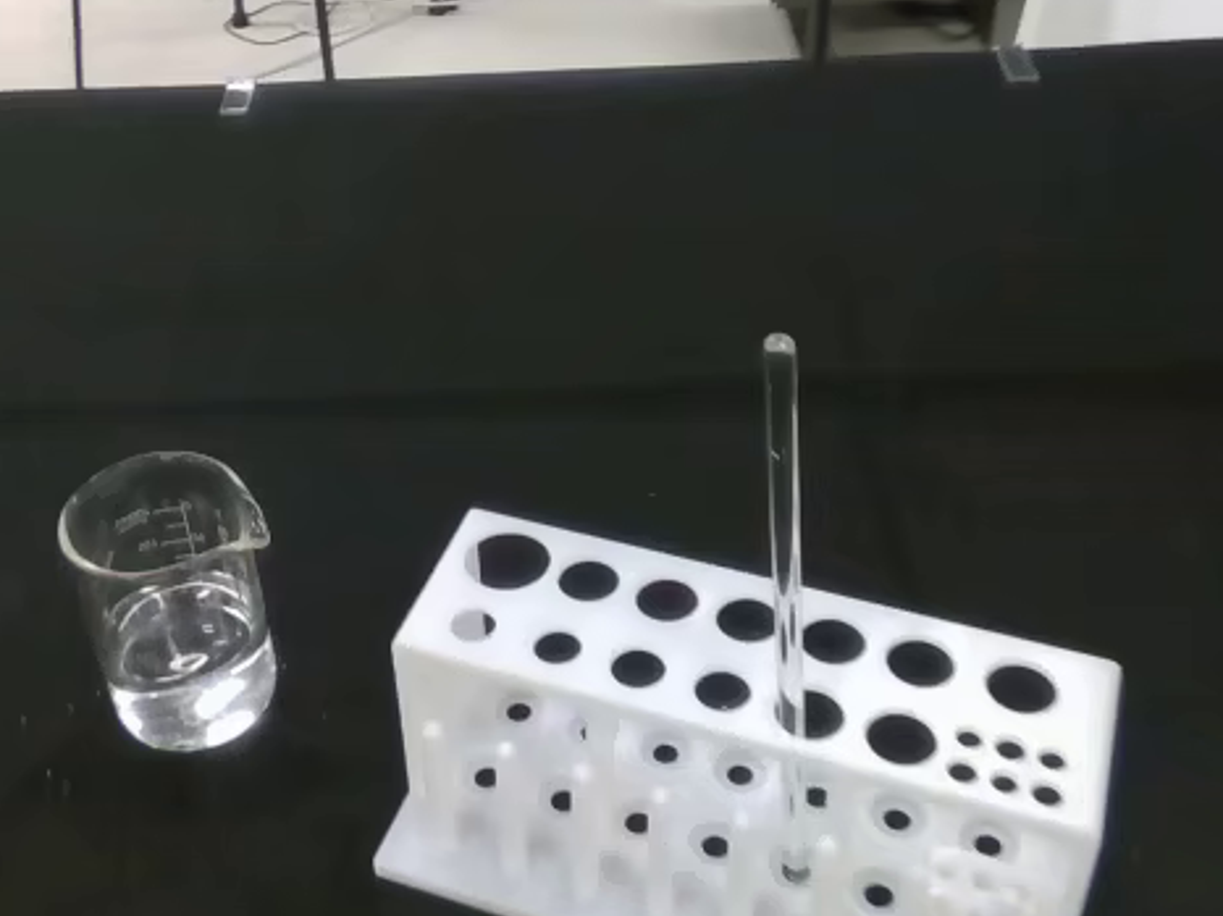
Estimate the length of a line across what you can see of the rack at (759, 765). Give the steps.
Real size ≈ 22.7 cm
Opposite edges: (401, 716), (1104, 807)
Size in the image = √((1104 − 401)² + (807 − 716)²) = 709 px
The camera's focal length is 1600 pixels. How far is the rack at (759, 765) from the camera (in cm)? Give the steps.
Depth = focal length × real size ÷ size in the image = 1600 × 22.7 ÷ 709 = 51.2 cm
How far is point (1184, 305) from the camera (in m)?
0.814
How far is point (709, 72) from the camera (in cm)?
103.4
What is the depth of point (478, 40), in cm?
271.3
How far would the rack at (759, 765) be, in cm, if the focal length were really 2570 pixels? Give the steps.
Depth = focal length × real size ÷ size in the image = 2570 × 22.7 ÷ 709 = 82.3 cm
